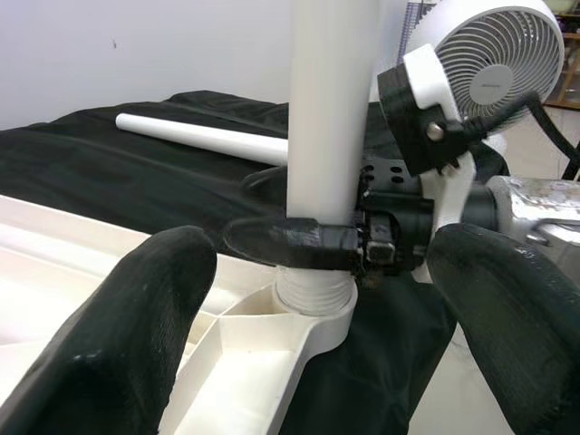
The depth at the white fan at (484, 64) is 65 cm.
The camera's distance to point (333, 413) is greater than its distance to point (345, 39) by 5 cm.
Subtracting the depth of point (104, 286) from that of point (485, 51) gives 57 cm.
The distance from point (293, 265) to the white fan at (484, 64) is 64 cm.
From the lens, point (403, 352) is about 24 cm away.
Going straight from point (333, 413) to point (345, 39) covers 19 cm.
